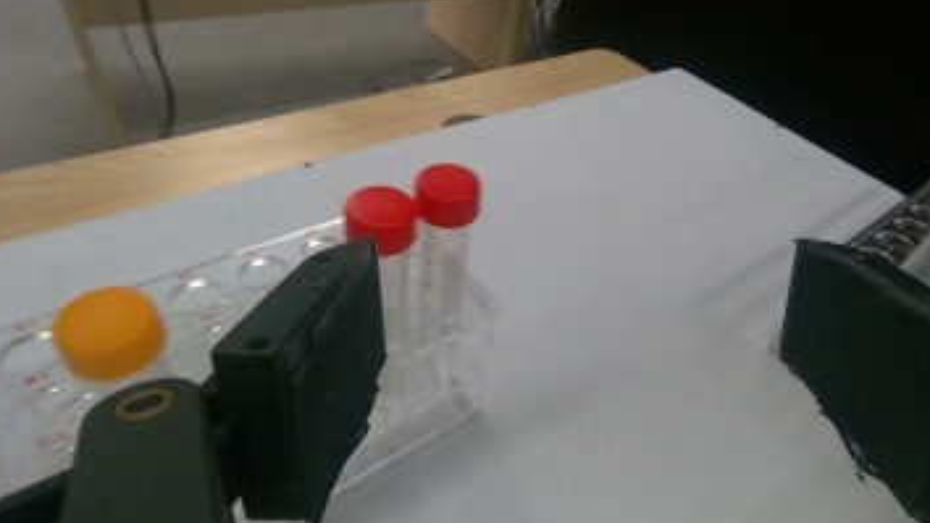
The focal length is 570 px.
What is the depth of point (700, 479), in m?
0.257
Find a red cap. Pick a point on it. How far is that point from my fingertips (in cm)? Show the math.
Where the fingertips would meet: at (575, 275), depth ≈ 11.2 cm
Red cap: at (445, 180), depth ≈ 17.9 cm
Ahead = object depth - fingertip depth = 17.9 - 11.2 = 6.7 cm
Right of the fingertips ≈ -3.5 cm
Down from the fingertips ≈ -2.9 cm
Distance = √(ahead² + right² + down²) = √(6.7² + (-3.5)² + (-2.9)²) = 8.1 cm
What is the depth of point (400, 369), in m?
0.207
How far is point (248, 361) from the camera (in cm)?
6.4
